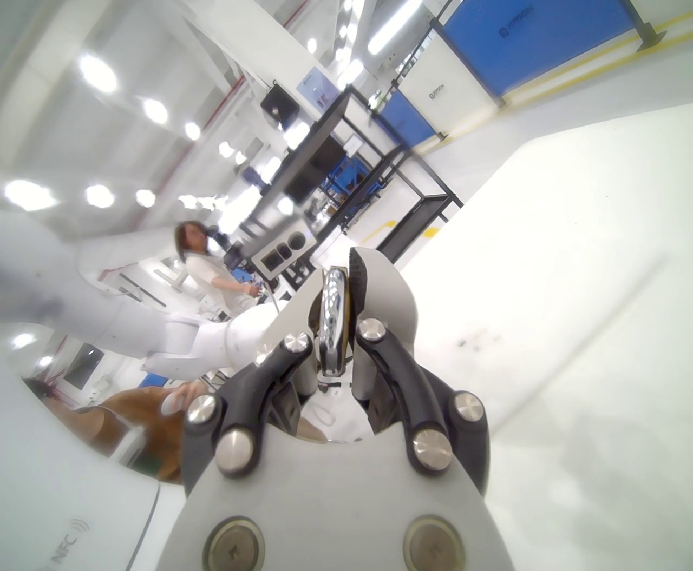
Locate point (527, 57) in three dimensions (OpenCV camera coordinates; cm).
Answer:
(163.6, -194.7, 216.3)

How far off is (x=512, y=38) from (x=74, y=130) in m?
5.58

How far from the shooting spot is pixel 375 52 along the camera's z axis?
438.1 centimetres

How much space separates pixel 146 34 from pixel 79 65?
1003 mm

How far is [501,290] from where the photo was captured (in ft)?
1.16

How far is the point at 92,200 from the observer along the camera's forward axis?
457.2cm

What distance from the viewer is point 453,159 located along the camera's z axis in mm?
3063

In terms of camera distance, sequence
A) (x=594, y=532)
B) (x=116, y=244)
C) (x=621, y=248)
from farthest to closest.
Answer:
(x=116, y=244)
(x=621, y=248)
(x=594, y=532)

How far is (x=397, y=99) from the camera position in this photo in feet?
12.60

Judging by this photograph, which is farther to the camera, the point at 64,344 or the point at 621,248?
the point at 64,344

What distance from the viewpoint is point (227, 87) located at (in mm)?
5128

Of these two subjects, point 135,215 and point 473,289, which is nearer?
point 473,289

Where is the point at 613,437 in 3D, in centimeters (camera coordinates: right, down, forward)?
(19.5, 11.8, 17.1)

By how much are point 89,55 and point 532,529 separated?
17.108 ft

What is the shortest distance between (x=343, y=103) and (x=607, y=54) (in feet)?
7.09

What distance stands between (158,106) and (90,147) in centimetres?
130.0

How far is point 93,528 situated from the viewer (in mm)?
148

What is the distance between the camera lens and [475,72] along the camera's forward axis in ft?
8.63

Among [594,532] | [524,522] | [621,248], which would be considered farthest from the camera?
[621,248]

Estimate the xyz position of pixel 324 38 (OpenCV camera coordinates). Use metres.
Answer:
(-0.375, -4.285, 4.524)

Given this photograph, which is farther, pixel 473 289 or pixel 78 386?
pixel 78 386

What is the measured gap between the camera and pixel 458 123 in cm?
340.9

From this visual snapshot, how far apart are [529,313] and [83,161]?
6.06 m
